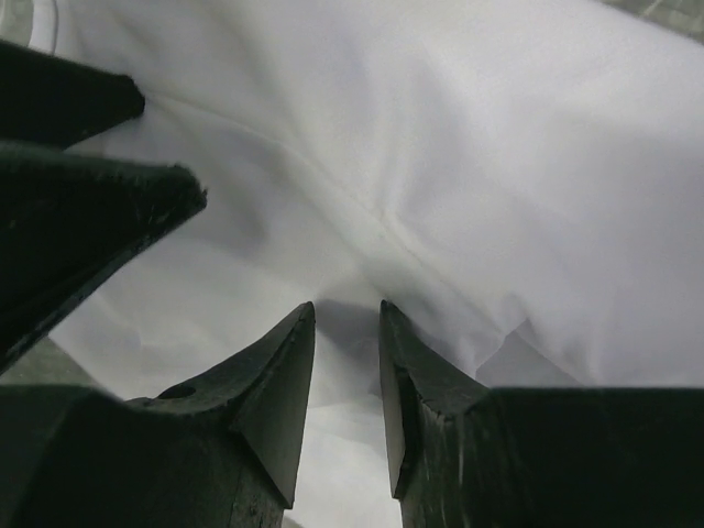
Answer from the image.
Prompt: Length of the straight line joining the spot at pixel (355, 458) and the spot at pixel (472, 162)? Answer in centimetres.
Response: Around 12.8 centimetres, point to point.

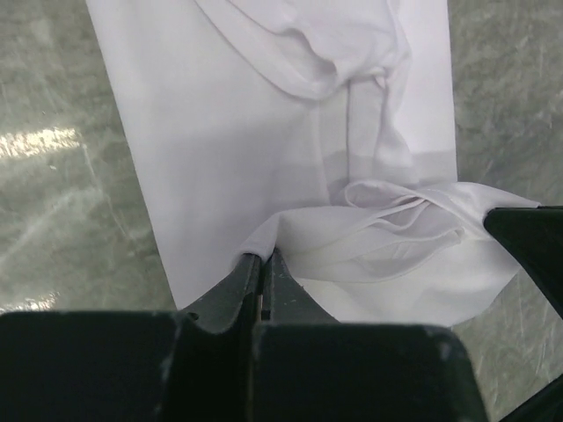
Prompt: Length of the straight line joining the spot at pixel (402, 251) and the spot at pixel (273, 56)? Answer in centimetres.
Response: Around 12.9 centimetres, point to point.

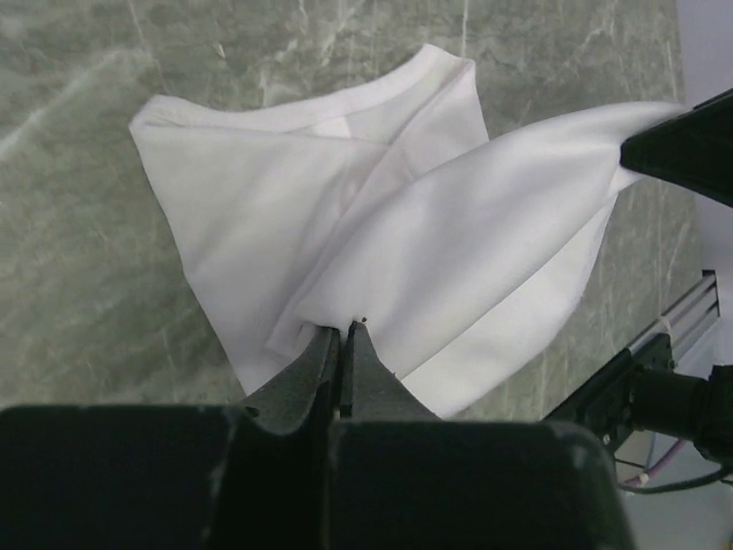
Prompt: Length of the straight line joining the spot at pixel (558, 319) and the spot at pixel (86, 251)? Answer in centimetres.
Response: Around 23.1 centimetres, point to point.

